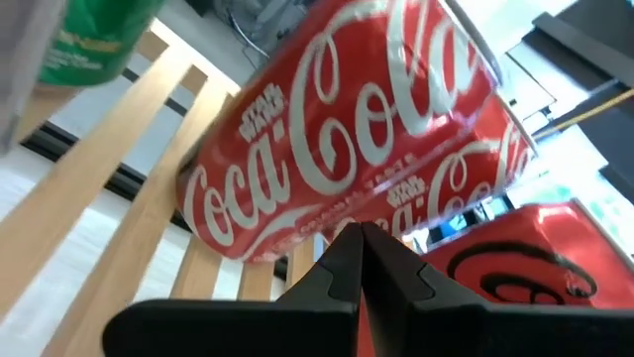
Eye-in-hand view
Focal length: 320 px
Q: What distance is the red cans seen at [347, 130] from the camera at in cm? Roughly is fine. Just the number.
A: 10
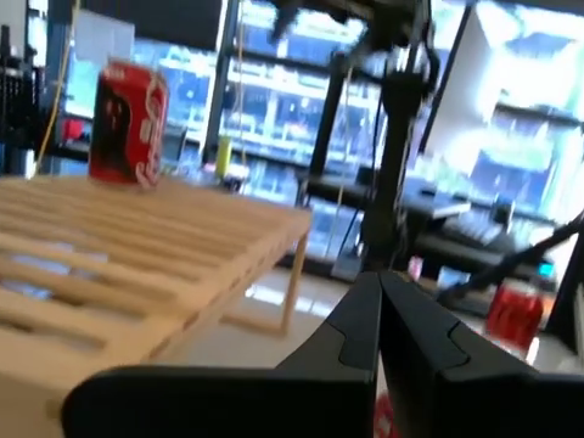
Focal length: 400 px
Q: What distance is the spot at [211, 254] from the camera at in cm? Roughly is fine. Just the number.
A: 27
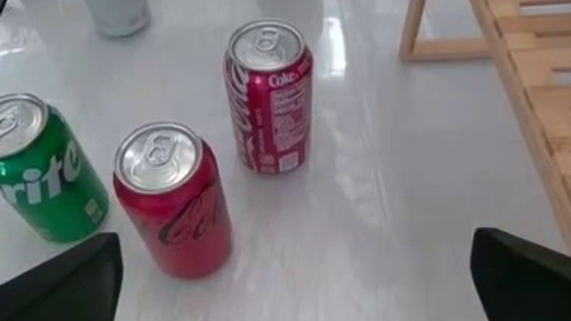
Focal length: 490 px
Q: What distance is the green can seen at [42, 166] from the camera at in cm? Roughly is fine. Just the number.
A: 31
